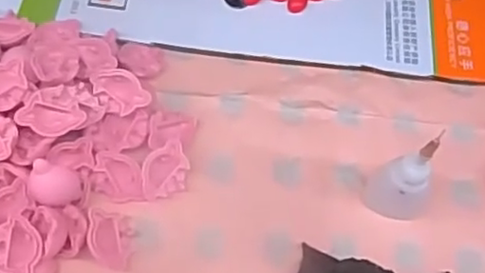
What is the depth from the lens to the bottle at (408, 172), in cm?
35.8
